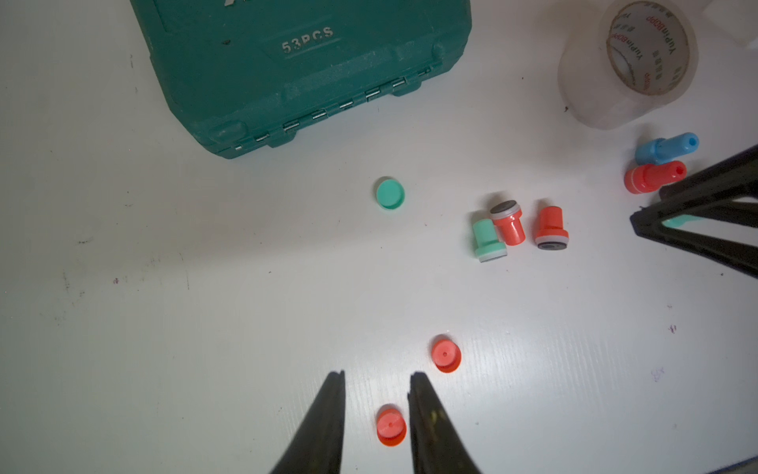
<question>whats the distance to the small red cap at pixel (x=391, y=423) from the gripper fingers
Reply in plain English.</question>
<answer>Straight-line range from the fingertips to the small red cap at pixel (x=391, y=423): 17.6 centimetres.</answer>
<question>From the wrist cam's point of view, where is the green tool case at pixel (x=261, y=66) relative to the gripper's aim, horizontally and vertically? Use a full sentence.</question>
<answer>The gripper is lined up with the green tool case once it moves 8.4 centimetres to the left and 10.5 centimetres up.</answer>
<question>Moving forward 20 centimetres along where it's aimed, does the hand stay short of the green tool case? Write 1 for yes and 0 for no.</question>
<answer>0</answer>
